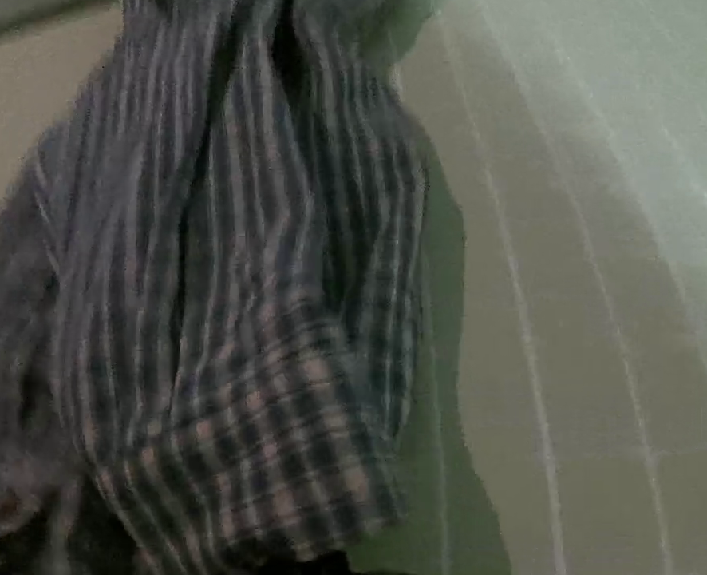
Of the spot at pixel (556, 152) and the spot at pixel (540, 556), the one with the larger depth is the spot at pixel (556, 152).
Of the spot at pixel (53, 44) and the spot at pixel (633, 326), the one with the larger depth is the spot at pixel (53, 44).
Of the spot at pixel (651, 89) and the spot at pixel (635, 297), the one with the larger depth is the spot at pixel (651, 89).
